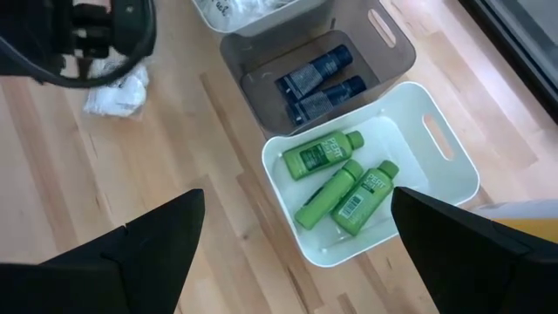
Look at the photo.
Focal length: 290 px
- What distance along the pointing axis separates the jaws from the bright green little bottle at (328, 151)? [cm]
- 22.7 cm
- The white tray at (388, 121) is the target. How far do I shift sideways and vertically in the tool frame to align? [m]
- Right: 0.136 m, then down: 0.035 m
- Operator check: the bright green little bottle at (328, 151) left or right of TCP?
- Right
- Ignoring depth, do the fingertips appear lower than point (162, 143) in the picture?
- Yes
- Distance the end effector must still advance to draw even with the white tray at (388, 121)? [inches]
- 10.8 in
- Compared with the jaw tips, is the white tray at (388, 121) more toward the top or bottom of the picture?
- Top
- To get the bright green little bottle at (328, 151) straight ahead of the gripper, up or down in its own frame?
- Down
